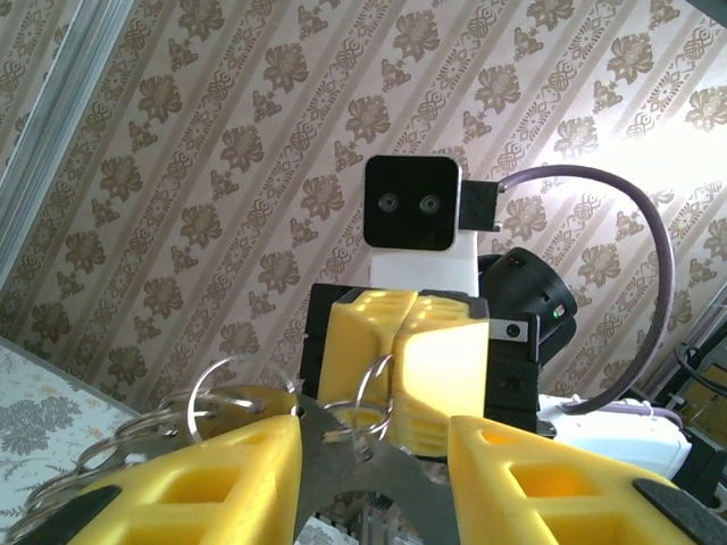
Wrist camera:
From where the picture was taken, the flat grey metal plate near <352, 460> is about 110 mm away.
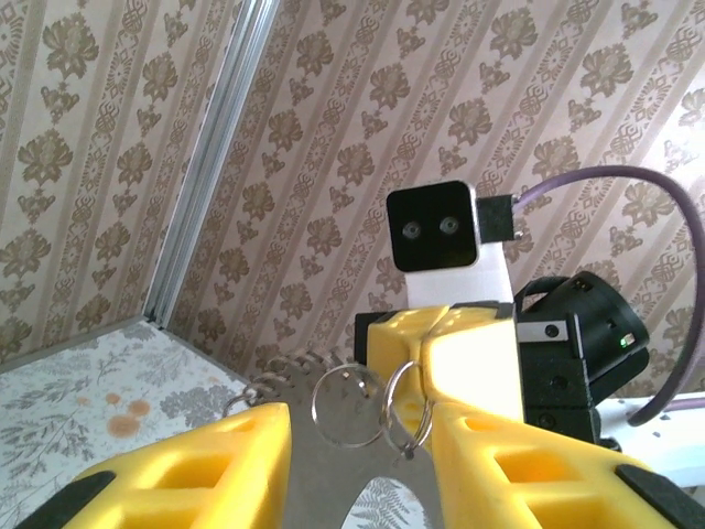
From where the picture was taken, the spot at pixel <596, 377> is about 249 mm away.
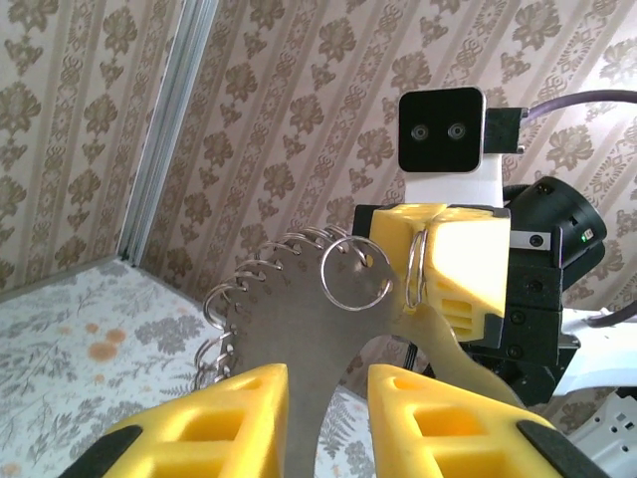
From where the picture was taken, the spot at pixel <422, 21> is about 625 mm away.
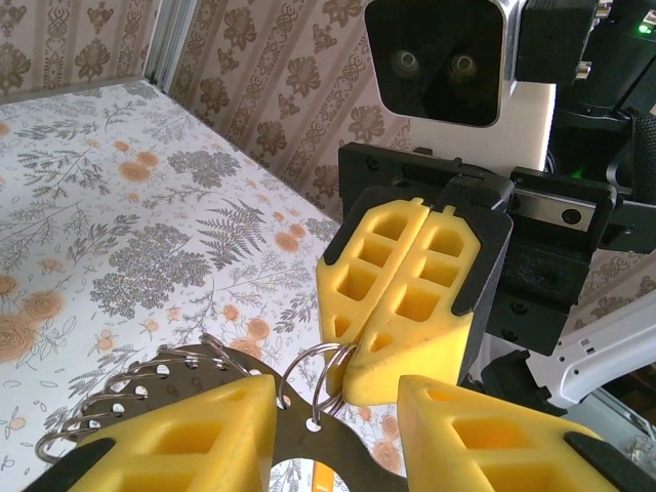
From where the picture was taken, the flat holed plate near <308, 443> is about 98 mm away.
